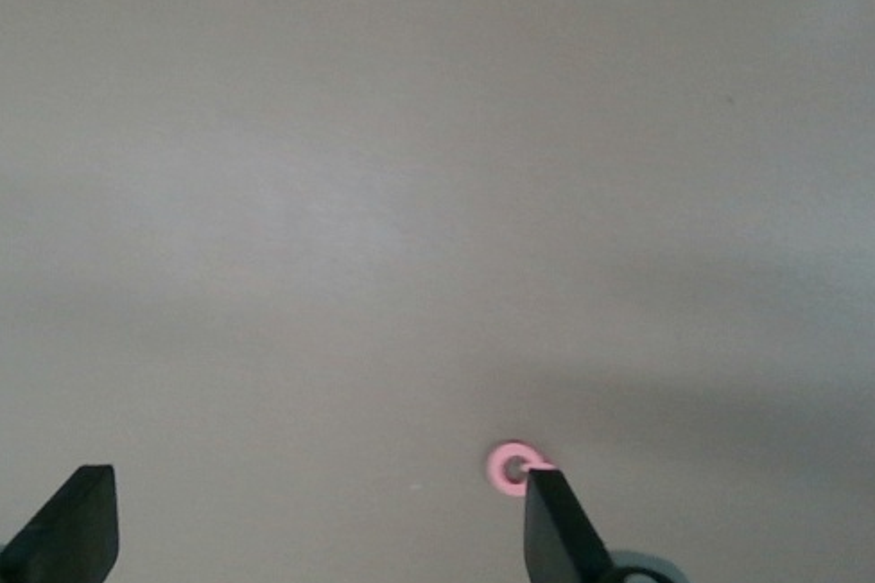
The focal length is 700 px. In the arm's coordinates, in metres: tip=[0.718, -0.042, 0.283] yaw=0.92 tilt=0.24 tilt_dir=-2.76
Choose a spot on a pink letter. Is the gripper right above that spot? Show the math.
Pink letter: pixel (511, 469)
Going straight down, the gripper lands at: (443, 355)
Gap right in the image ≈ 0.042 m
Gap up in the image ≈ -0.071 m
Image right, in the arm's axes = (cos(yaw), sin(yaw)) = (cos(0.92), sin(0.92)) = (0.606, 0.796)
Image up, in the arm's axes = (-sin(yaw), cos(yaw)) = (-0.796, 0.606)
Move = gap right × image right + gap up × image up = 0.042 × (0.606, 0.796) + (-0.071) × (-0.796, 0.606) = (0.082, -0.010) m
Goal = tip + move = (0.718, -0.042) + (0.082, -0.010) = (0.800, -0.052) m
Distance to move = √(0.082² + (-0.010)²) = 0.083 m
Lined up (within 0.02 m)? 0.083 ≥ 0.02, so no
